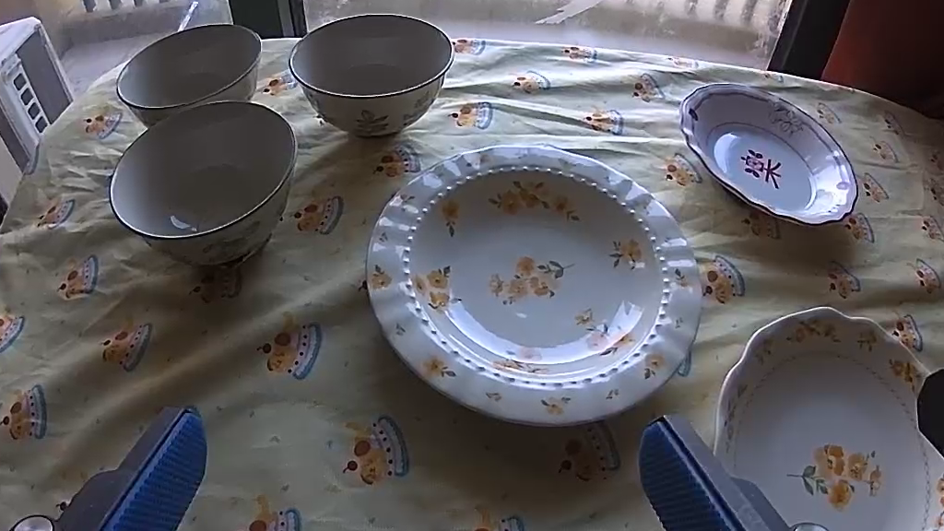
From the camera's view, compared with the yellow-flowered plate at 534,282, is the large white bowl at 201,182 right or left?
left
Which way across the photo must the yellow-flowered plate at 534,282 be dragged so that it reaches the pale green cloth at 319,403? Answer right or left.
left
Quick check: is the yellow-flowered plate at 534,282 too wide for fingers that open to 100 millimetres?
yes
Which vertical direction in the frame gets the pale green cloth at 319,403 over to the yellow-flowered plate at 534,282?
up
If the robot picked up the pale green cloth at 319,403, which way would it have to carry it in the image to reach the large white bowl at 201,182, down or up?
up
